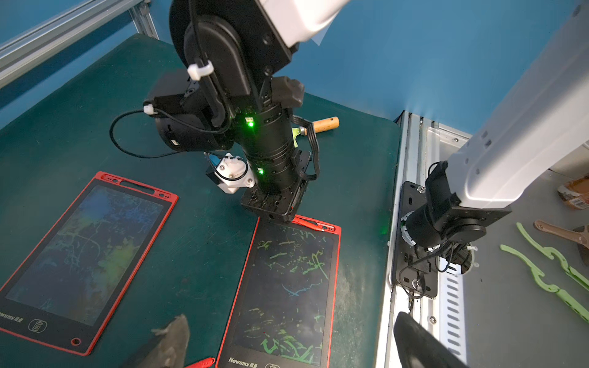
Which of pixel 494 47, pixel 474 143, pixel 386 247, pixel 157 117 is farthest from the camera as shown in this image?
pixel 494 47

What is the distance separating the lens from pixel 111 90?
16.99 inches

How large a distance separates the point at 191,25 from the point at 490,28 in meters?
0.51

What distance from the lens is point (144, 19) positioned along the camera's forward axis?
0.51 meters

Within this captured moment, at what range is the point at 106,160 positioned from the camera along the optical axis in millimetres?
360

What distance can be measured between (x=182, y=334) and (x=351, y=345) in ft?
0.90

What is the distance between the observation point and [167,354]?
0.07 metres

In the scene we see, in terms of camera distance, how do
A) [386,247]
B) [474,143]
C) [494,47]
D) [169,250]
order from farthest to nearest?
[494,47] > [386,247] > [169,250] > [474,143]

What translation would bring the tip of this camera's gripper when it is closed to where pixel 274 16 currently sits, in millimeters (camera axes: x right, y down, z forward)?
(-10, -153, 27)

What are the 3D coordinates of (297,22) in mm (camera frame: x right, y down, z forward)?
(4, -99, 122)

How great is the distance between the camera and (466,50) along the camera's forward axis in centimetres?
39.7

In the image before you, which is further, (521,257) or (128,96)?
(128,96)

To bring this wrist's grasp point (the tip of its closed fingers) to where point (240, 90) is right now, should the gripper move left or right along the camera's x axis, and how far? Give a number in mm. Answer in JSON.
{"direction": "left", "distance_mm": 38}

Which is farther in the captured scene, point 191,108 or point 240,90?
point 191,108

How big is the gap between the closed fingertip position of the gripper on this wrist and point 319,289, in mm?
232

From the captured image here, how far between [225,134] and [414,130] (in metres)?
0.47

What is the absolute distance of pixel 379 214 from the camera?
38.1 centimetres

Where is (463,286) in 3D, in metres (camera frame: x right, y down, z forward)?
(0.287, 0.133, 0.342)

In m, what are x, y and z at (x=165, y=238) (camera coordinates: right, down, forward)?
(-0.192, 0.054, 0.316)

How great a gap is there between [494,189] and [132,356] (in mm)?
454

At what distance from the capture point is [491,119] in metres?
0.21

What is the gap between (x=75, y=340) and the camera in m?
0.25

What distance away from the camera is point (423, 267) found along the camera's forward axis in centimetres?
33.5

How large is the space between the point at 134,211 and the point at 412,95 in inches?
23.88

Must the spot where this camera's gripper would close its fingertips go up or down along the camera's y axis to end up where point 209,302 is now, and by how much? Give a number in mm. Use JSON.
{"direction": "down", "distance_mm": 81}

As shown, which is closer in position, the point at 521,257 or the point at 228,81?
the point at 228,81

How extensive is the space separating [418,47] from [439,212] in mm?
342
